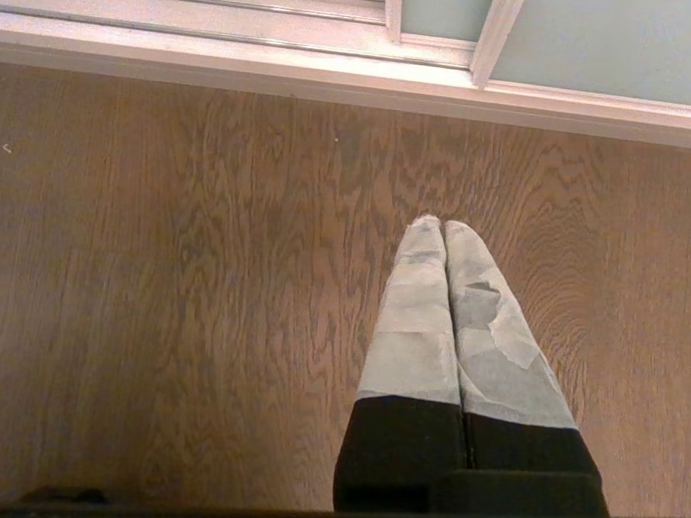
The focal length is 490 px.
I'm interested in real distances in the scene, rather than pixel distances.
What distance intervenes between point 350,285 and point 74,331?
0.352 m

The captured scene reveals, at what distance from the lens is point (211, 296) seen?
0.643m

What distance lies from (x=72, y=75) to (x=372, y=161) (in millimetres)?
409

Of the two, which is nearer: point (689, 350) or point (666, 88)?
point (666, 88)

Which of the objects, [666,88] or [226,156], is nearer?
[666,88]

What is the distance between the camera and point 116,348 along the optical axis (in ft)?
2.114

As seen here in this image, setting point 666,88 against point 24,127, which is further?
point 24,127

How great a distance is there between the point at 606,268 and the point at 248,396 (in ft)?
1.643

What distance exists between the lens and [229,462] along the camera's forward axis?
2.054 ft

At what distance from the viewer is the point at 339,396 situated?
2.051 ft

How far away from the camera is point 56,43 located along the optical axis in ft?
2.043

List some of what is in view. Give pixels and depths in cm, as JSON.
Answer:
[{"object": "door", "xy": [667, 44], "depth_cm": 44.2}]

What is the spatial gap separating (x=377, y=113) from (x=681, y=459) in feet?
2.006

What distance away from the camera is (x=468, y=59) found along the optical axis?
581mm

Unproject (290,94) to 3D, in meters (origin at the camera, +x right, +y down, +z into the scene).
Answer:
(-0.070, -0.216, 0.653)

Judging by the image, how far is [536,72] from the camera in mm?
534

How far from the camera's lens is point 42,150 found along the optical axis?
0.670 m

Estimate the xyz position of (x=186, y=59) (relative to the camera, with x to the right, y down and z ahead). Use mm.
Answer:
(-192, -244, 616)
